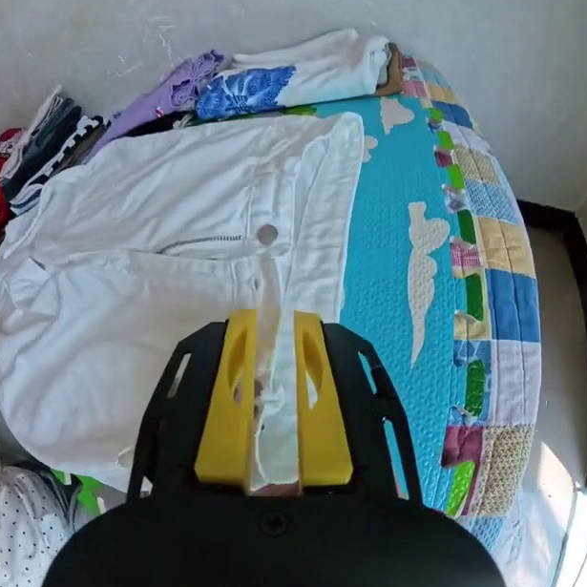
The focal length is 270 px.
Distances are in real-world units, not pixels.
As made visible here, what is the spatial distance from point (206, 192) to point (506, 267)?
0.385 meters

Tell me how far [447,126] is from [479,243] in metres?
0.249

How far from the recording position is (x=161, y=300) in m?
0.274

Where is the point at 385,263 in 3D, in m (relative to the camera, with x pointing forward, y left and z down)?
(0.264, -0.093, -0.031)

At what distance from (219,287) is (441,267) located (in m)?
0.225

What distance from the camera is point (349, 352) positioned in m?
0.092

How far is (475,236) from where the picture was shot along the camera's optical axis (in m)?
0.256

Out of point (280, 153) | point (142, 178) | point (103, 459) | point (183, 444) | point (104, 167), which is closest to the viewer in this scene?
point (183, 444)

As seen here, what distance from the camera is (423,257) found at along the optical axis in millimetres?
257

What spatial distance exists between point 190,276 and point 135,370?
0.392 feet

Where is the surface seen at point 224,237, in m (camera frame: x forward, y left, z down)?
(0.294, 0.077, -0.064)

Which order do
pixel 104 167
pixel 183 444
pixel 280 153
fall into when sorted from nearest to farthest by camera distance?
pixel 183 444
pixel 280 153
pixel 104 167

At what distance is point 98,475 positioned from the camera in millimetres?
202

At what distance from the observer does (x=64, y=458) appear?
219mm

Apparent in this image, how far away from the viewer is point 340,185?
319 millimetres

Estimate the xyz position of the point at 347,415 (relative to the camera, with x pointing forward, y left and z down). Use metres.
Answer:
(0.071, -0.016, 0.034)

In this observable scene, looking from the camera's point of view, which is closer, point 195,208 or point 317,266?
point 317,266

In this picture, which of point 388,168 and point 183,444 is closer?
point 183,444

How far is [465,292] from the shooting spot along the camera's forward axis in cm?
23.3

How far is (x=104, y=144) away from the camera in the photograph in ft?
1.800

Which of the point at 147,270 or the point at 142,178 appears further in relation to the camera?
the point at 142,178

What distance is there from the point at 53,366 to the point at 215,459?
39.5 cm

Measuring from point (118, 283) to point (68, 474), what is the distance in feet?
0.865
